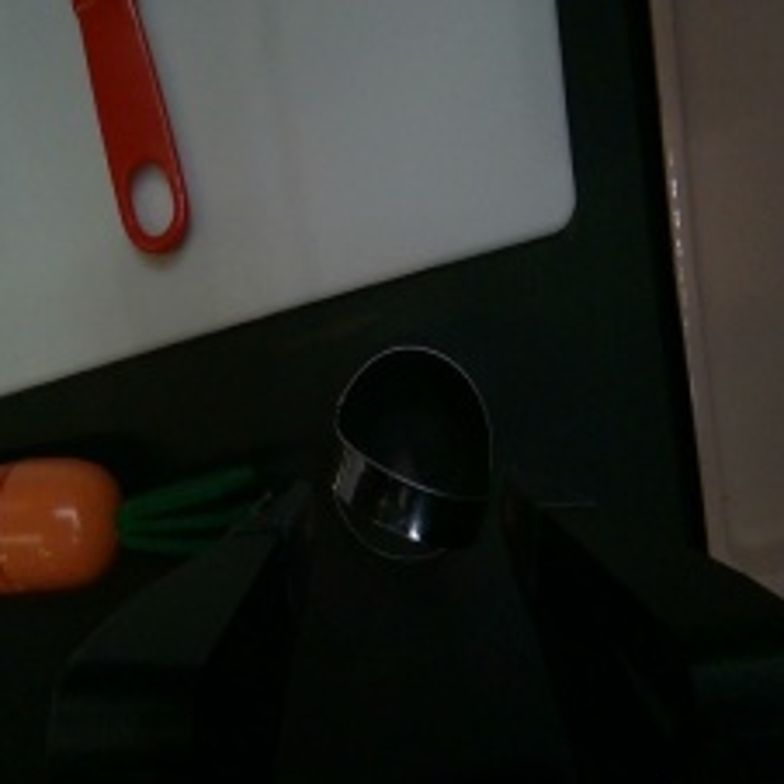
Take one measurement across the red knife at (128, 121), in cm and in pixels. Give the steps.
True span ≈ 2.4 cm
Edge pixels: (103, 127), (167, 113)
Span in the image = √((167 - 103)² + (127 - 113)²) = 66 px
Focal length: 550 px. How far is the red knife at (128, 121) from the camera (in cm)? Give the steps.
Distance = focal length · true span / span in the image = 550 · 2.4 / 66 = 20.0 cm
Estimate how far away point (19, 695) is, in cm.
22.4
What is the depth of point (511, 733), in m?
0.23
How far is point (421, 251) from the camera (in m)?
0.20
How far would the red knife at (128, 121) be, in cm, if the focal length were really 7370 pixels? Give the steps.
Distance = focal length · true span / span in the image = 7370 · 2.4 / 66 = 268.0 cm
